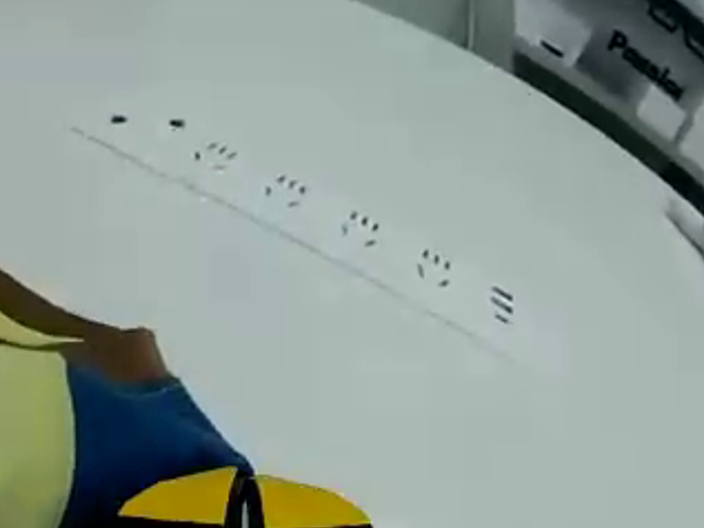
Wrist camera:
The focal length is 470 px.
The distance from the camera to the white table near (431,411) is 175 millimeters.
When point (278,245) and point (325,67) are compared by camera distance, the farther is point (325,67).
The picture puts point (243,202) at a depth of 218 millimeters.
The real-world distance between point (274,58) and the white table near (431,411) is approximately 314 millimeters.
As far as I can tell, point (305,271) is 201 millimeters from the camera.
